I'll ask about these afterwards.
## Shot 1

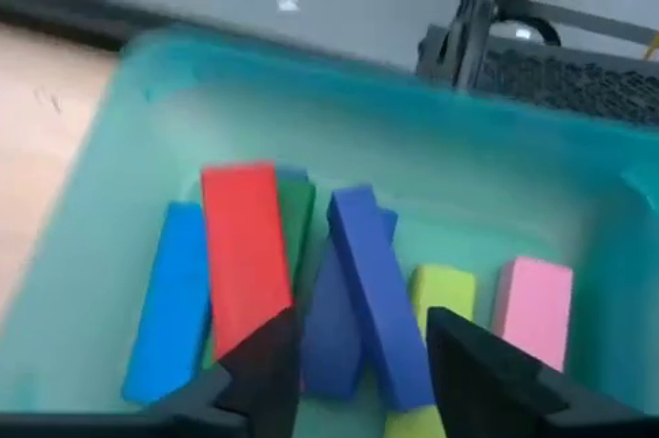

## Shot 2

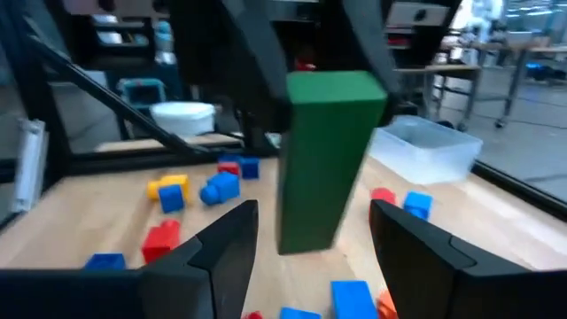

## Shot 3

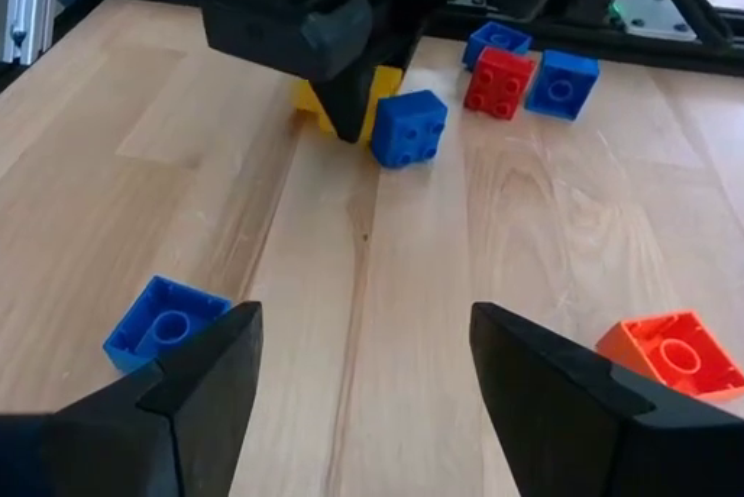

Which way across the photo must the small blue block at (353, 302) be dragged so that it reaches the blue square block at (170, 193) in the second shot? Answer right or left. Left.
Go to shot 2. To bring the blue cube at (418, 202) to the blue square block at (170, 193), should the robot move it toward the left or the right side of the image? Left.
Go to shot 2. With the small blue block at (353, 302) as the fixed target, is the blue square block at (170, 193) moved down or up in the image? Down.
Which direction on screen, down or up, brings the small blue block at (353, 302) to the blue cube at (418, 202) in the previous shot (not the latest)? Up.
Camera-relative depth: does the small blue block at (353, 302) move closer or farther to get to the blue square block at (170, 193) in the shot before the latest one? Farther.
